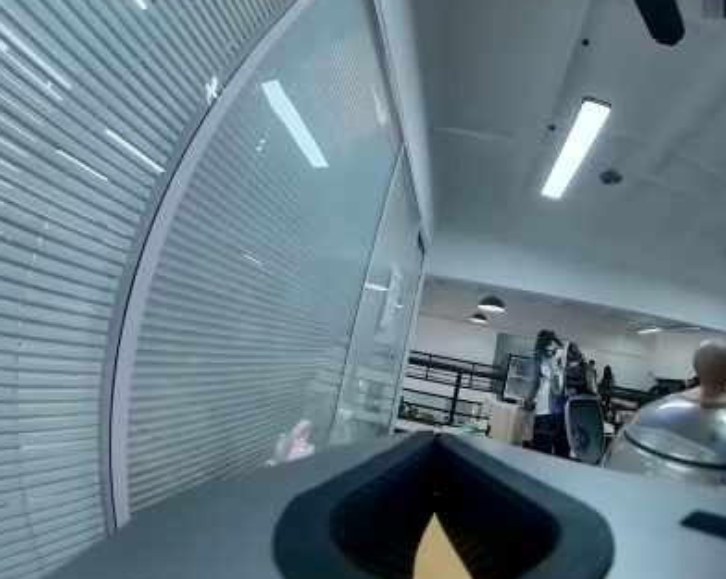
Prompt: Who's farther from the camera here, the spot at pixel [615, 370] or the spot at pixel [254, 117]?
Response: The spot at pixel [615, 370]

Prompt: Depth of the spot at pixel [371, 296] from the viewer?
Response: About 1.63 m

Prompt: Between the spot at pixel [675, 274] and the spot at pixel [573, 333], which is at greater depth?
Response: The spot at pixel [573, 333]

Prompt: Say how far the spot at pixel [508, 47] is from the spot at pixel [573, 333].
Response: About 4.62 m

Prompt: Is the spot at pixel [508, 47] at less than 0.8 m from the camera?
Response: No

